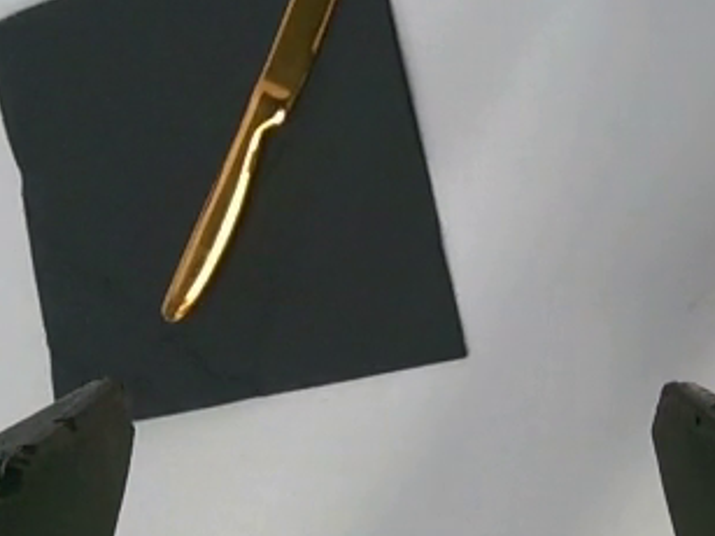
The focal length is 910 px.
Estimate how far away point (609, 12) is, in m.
0.332
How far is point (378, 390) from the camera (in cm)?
37.5
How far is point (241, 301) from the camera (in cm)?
39.3
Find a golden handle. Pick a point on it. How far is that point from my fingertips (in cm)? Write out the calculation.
Where the fingertips would meet: pixel (392, 395), depth: about 14.9 cm
Golden handle: pixel (206, 250), depth: about 39.6 cm
Forward = object depth - fingertip depth = 39.6 - 14.9 = 24.7 cm
Right of the fingertips: about -8.3 cm
Down from the fingertips: about -3.5 cm
Distance = sqrt(forward^2 + right^2 + down^2) = sqrt(24.7^2 + (-8.3)^2 + (-3.5)^2) = 26.3 cm
